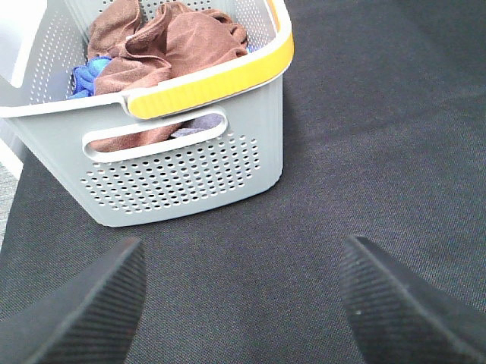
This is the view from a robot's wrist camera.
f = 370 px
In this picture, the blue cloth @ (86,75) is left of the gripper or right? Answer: left
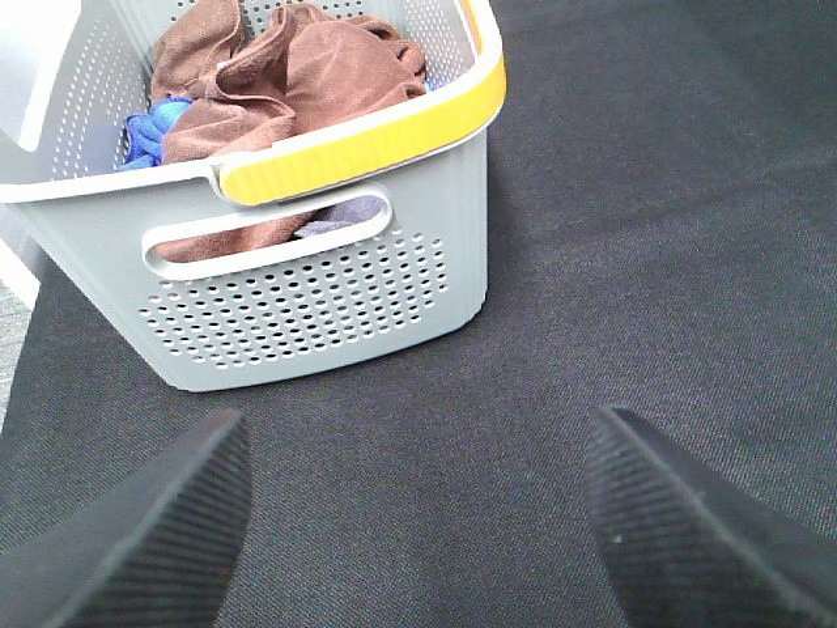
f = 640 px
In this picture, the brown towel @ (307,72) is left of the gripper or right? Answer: left
